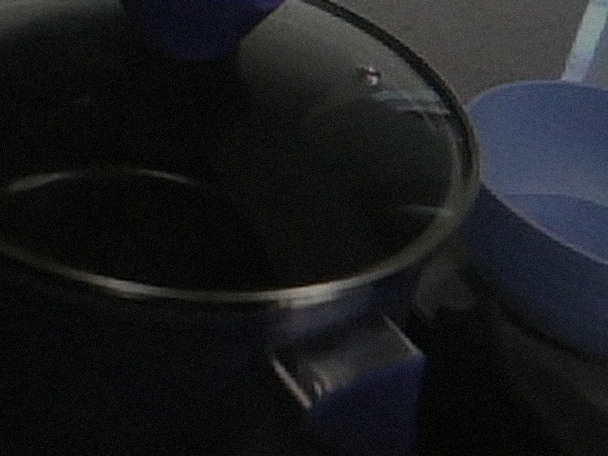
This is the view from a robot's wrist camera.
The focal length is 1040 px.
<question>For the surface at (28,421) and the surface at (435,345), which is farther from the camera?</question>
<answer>the surface at (28,421)</answer>
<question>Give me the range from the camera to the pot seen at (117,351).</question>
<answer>0.234 m</answer>
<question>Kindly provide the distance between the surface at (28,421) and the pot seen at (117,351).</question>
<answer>0.036 m</answer>
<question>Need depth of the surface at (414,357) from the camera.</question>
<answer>0.245 m</answer>
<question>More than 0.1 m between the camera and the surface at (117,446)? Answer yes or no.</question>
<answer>yes</answer>
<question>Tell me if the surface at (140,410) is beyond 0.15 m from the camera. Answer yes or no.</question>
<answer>yes</answer>
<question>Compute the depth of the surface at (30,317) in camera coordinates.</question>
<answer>0.232 m</answer>
